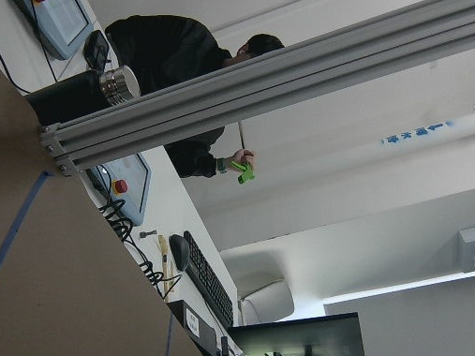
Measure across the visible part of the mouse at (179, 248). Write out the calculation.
Physical size ≈ 10.7 cm
Opposite edges: (176, 234), (185, 270)
Size in pixels = √((185 - 176)² + (270 - 234)²) = 37 px
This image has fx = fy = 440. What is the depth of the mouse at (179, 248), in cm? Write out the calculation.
Depth = focal length × physical size / size in pixels = 440 × 10.7 / 37 = 127.2 cm
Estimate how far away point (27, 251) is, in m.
0.493
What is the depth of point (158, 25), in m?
1.563
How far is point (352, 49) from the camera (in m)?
0.481
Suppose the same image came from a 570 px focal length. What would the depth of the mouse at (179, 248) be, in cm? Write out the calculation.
Depth = focal length × physical size / size in pixels = 570 × 10.7 / 37 = 164.8 cm
